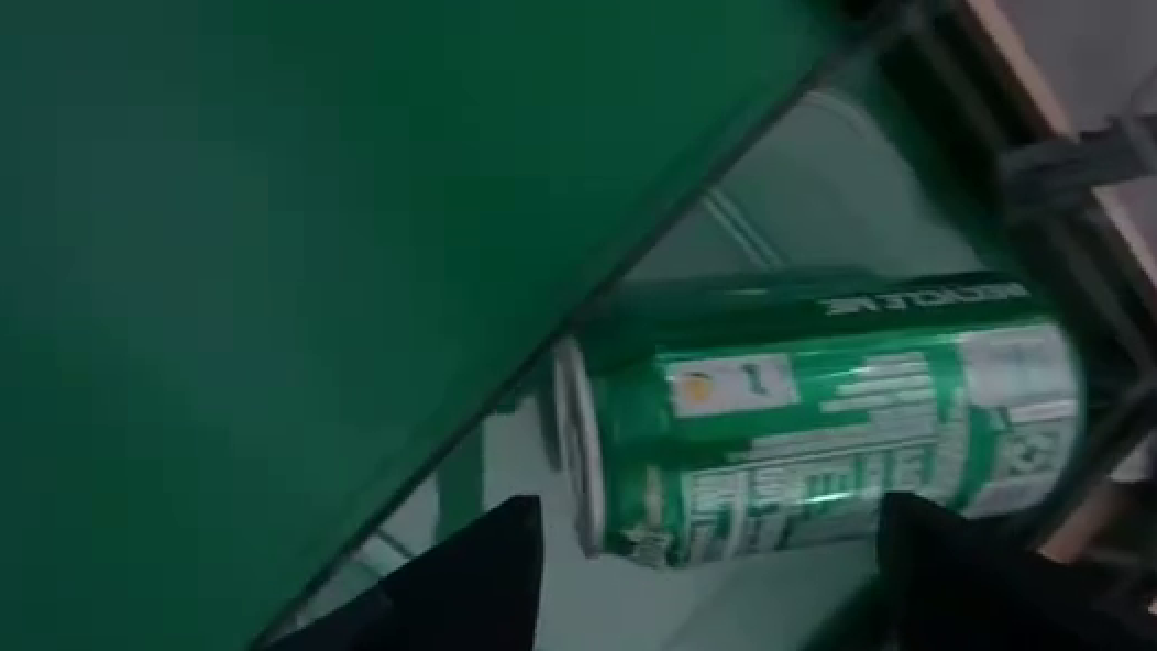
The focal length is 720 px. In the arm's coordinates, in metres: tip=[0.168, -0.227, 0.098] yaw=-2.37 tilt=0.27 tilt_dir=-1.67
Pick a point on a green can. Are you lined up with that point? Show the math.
Green can: at (819, 447)
Going straight down, the gripper lands at: (646, 466)
Error right in the image ≈ 0.036 m
Error up in the image ≈ 0.003 m
Image right, in the arm's axes = (cos(yaw), sin(yaw)) = (cos(-2.37), sin(-2.37)) = (-0.717, -0.697)
Image up, in the arm's axes = (-sin(yaw), cos(yaw)) = (0.697, -0.717)
Move = error right · image right + error up · image up = 0.036 · (-0.717, -0.697) + 0.003 · (0.697, -0.717) = (-0.024, -0.027) m
New position = tip + move = (0.168, -0.227) + (-0.024, -0.027) = (0.144, -0.254) m
Distance to move = √((-0.024)² + (-0.027)²) = 0.036 m
Lined up (within 0.02 m)? 0.036 ≥ 0.02, so no
